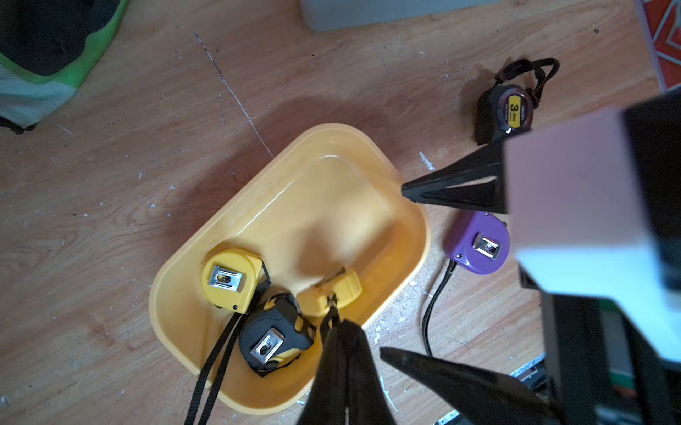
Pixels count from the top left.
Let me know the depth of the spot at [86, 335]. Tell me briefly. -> From where the picture was taken, the spot at [86, 335] is about 25.0cm away.
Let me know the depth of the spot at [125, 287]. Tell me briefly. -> From where the picture was taken, the spot at [125, 287] is about 25.4cm away.
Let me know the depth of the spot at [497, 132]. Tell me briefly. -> From where the picture was taken, the spot at [497, 132] is about 27.5cm away.
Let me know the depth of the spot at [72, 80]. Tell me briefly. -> From where the picture was taken, the spot at [72, 80] is about 23.1cm away.
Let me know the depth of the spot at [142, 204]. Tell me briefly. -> From where the picture was taken, the spot at [142, 204] is about 25.4cm away.
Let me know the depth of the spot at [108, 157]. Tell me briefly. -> From where the picture was taken, the spot at [108, 157] is about 24.8cm away.
